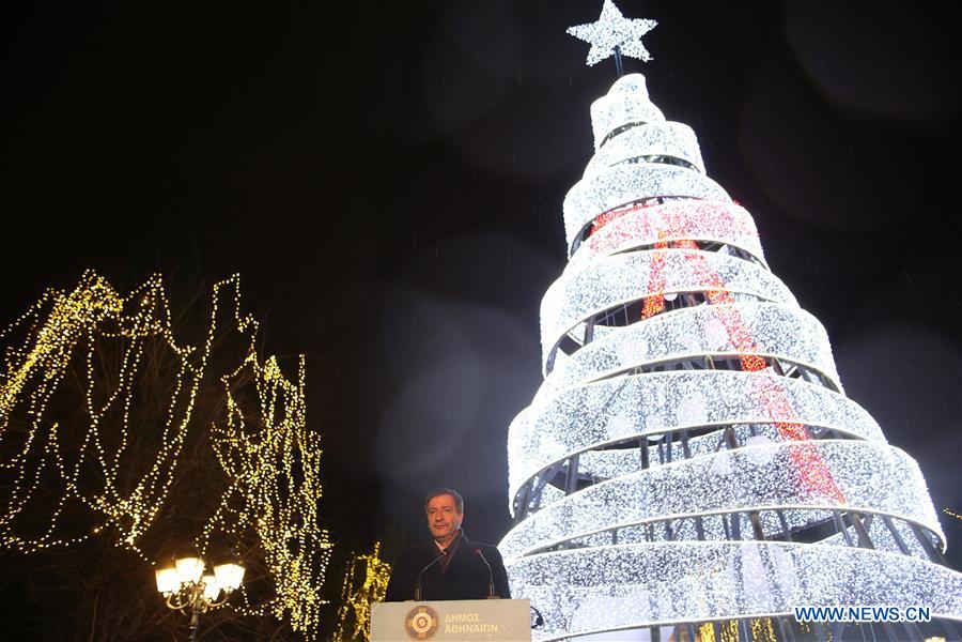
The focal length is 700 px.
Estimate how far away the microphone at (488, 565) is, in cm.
377.2
